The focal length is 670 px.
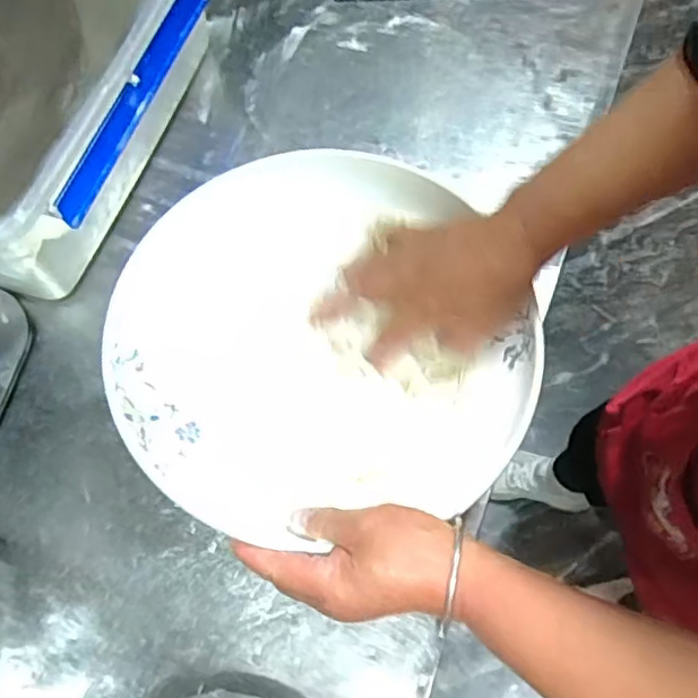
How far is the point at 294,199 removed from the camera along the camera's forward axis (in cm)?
52.2

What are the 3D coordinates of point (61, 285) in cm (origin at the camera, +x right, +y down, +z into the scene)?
(-24.6, -5.4, 56.9)

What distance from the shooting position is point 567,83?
0.664 m

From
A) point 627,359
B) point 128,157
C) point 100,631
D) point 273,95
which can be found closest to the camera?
point 100,631

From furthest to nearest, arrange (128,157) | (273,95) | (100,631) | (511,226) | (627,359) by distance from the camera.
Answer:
(627,359)
(273,95)
(128,157)
(100,631)
(511,226)

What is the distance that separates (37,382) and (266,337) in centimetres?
19.7

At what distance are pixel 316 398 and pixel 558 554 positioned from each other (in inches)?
35.02

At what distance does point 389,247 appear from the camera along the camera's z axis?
49.8 cm

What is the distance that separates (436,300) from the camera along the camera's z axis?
467 mm

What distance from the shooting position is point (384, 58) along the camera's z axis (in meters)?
0.678

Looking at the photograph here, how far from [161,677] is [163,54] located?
48.0 centimetres

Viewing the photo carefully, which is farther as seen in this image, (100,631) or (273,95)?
(273,95)

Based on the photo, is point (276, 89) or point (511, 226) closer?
point (511, 226)

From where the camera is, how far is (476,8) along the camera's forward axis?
0.699m

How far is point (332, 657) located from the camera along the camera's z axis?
1.555 feet

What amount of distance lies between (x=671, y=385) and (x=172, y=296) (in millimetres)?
509

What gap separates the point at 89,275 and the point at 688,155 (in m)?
0.473

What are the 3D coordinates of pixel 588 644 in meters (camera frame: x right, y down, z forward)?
(0.121, 0.149, 0.339)

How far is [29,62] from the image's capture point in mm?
623

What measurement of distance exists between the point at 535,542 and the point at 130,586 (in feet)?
3.075

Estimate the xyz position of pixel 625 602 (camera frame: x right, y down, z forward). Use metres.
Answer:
(0.441, 0.405, 1.077)

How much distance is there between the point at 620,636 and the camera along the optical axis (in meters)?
0.337
